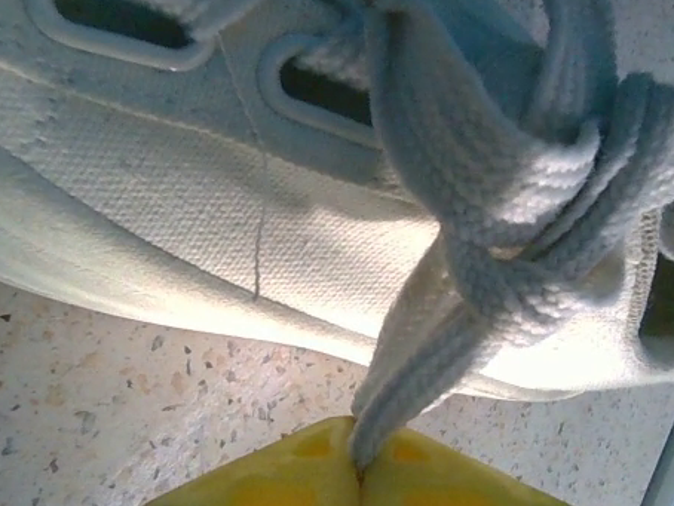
depth from camera for the point at <34, 73>
I need it in inches. Digits only. 2.9
What is the distance between the camera and the point at <82, 181>? I need it in inches. Digits only. 3.2
Report the depth value at the point at <204, 138>. I need it in inches. Digits only. 3.3
